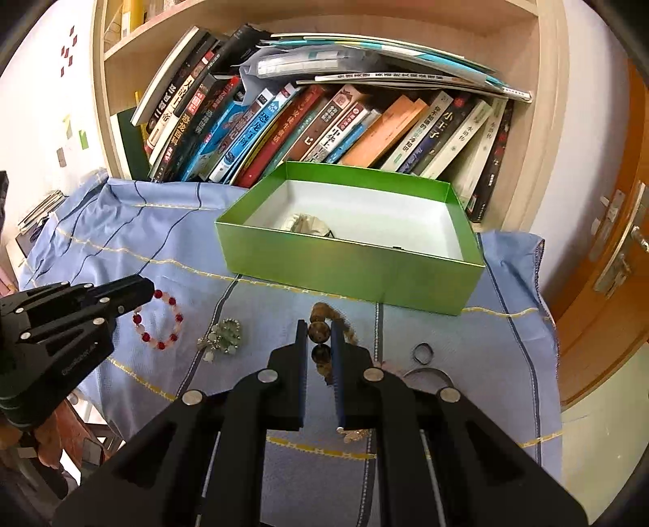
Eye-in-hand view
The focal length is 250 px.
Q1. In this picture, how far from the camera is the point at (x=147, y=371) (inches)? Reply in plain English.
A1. Seen from the camera, the point at (x=147, y=371) lies at a depth of 7.3 inches.

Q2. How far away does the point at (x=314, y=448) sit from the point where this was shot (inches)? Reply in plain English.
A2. The image puts the point at (x=314, y=448) at a depth of 5.9 inches.

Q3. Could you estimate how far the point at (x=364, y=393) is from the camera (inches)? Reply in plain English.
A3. The image puts the point at (x=364, y=393) at a depth of 2.9 inches.

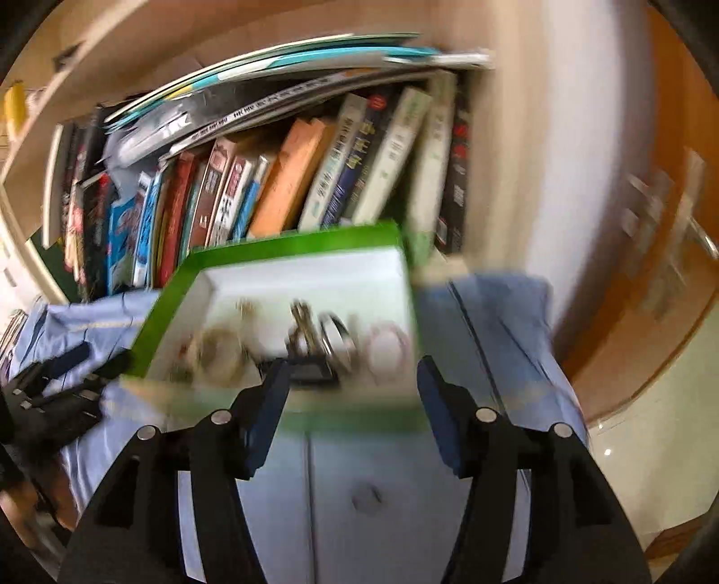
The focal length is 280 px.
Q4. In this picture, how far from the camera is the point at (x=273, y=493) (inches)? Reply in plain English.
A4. Seen from the camera, the point at (x=273, y=493) lies at a depth of 6.8 inches.

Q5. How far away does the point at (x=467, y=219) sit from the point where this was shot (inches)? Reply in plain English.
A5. The image puts the point at (x=467, y=219) at a depth of 12.1 inches.

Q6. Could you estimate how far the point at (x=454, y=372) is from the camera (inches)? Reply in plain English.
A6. The image puts the point at (x=454, y=372) at a depth of 9.3 inches.

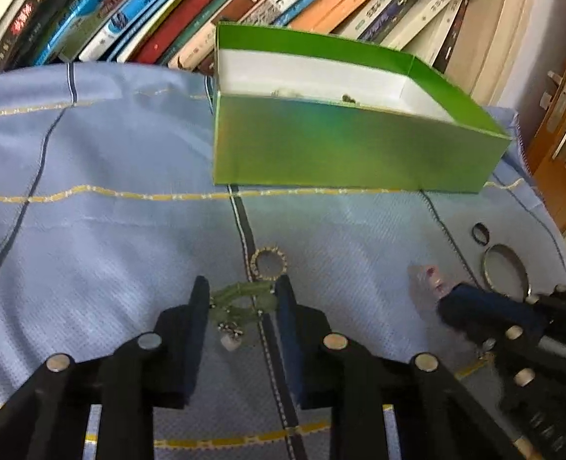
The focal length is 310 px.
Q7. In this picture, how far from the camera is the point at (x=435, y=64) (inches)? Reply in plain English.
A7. Seen from the camera, the point at (x=435, y=64) lies at a depth of 15.1 inches.

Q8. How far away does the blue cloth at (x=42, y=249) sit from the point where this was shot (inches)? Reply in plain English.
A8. The image puts the blue cloth at (x=42, y=249) at a depth of 5.8 inches.

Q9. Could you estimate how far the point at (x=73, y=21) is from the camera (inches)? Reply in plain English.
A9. The image puts the point at (x=73, y=21) at a depth of 8.4 inches.

